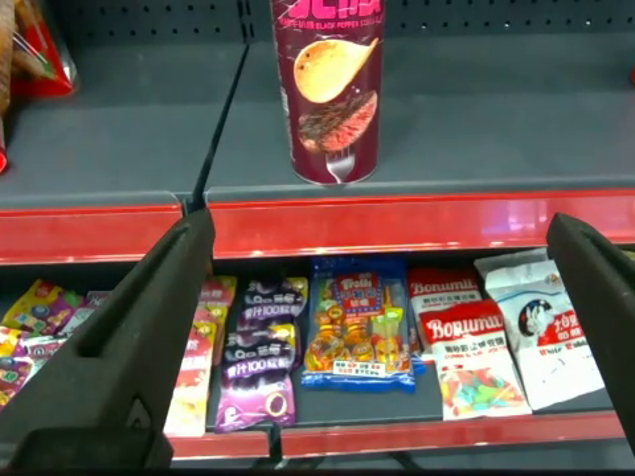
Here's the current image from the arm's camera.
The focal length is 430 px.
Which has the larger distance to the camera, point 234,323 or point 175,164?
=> point 234,323
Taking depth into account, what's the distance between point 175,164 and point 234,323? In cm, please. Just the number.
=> 41.7
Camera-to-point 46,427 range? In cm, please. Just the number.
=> 6.9
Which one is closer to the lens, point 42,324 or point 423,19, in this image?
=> point 423,19
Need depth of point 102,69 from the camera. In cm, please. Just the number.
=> 48.8
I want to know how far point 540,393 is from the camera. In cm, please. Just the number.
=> 59.8
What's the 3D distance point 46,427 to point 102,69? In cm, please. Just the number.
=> 50.7
